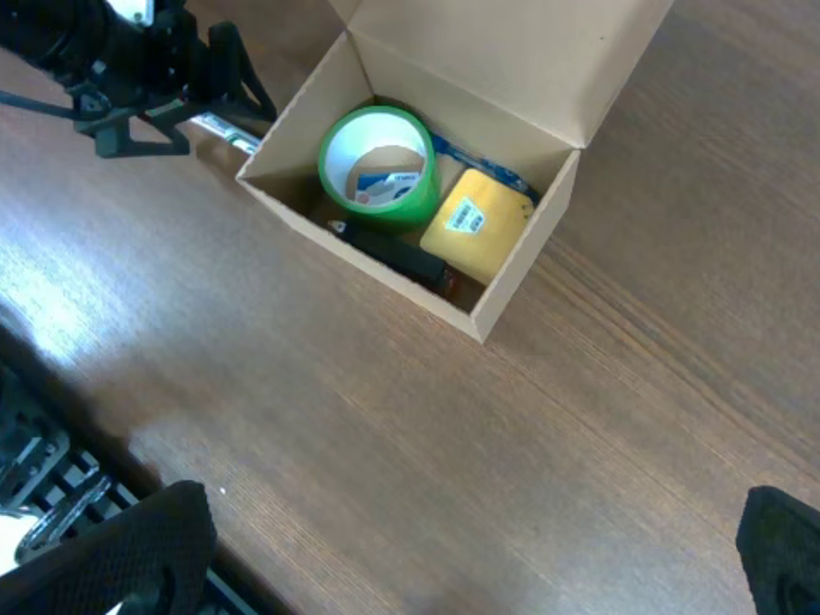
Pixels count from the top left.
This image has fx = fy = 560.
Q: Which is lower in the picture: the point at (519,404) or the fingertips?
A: In the picture, the fingertips appear lower than the point at (519,404).
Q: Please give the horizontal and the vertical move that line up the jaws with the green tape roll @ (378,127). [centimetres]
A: Just 8.3 centimetres to the left and 1.7 centimetres up.
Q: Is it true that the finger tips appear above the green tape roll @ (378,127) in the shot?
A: No.
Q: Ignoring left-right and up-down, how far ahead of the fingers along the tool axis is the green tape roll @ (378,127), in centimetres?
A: Approximately 39.2 centimetres.
